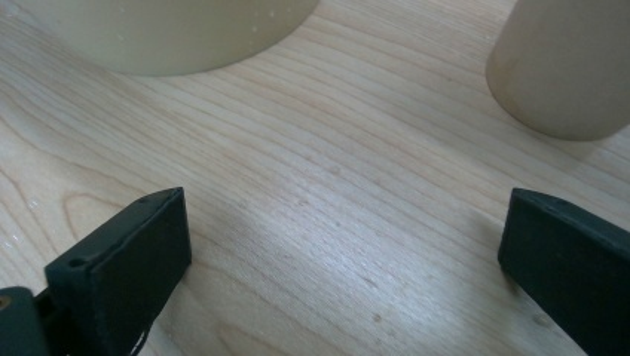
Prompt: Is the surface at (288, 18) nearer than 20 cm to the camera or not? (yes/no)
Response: yes

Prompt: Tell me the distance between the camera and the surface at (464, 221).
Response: 10.3 cm

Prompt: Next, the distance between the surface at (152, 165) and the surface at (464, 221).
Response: 10.7 cm

